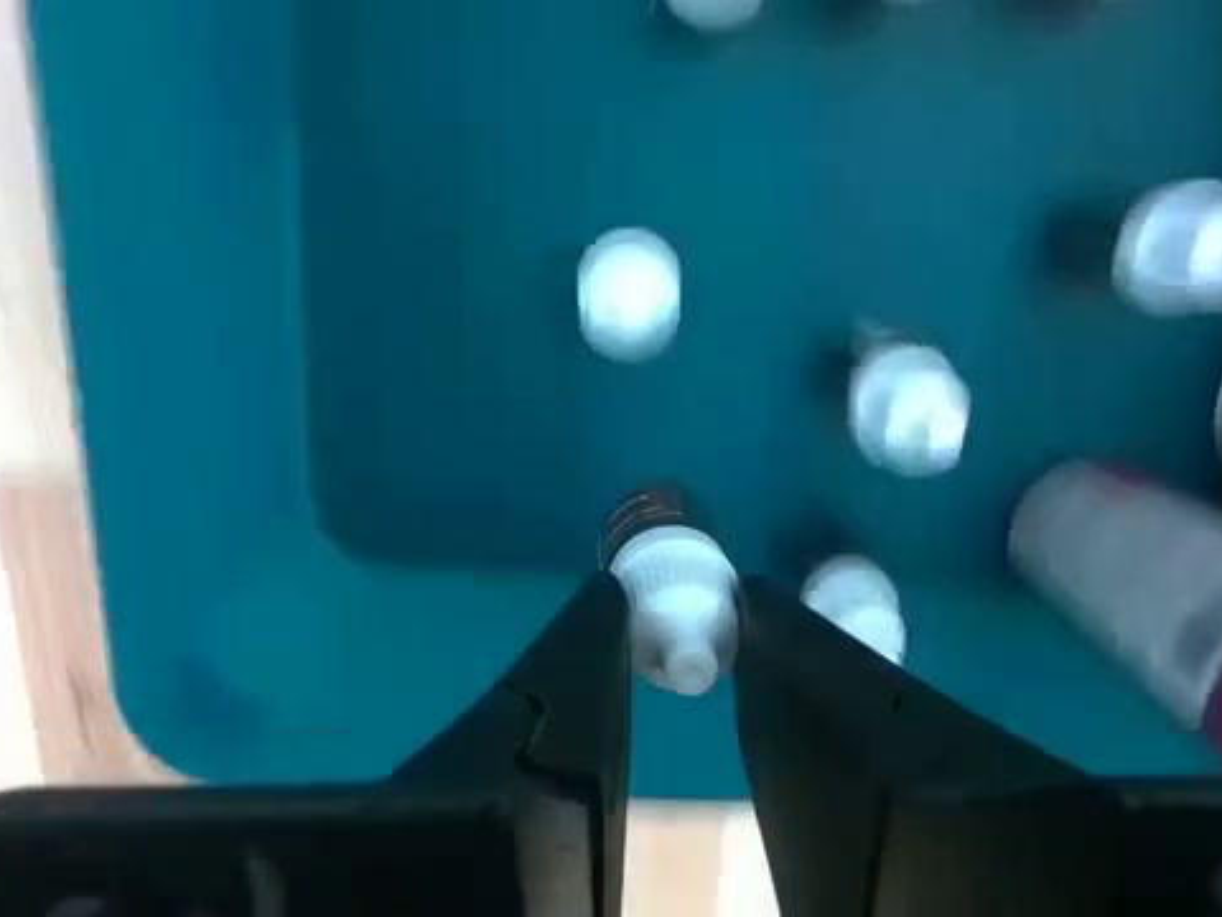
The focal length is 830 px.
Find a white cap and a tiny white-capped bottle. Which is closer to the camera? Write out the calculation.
White cap: at (627, 266), depth ≈ 14.0 cm
Tiny white-capped bottle: at (673, 569), depth ≈ 10.9 cm
Depths: 10.9 < 14.0
Answer: tiny white-capped bottle
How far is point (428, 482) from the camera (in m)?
0.196
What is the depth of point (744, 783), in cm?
14.2
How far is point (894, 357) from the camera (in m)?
0.153
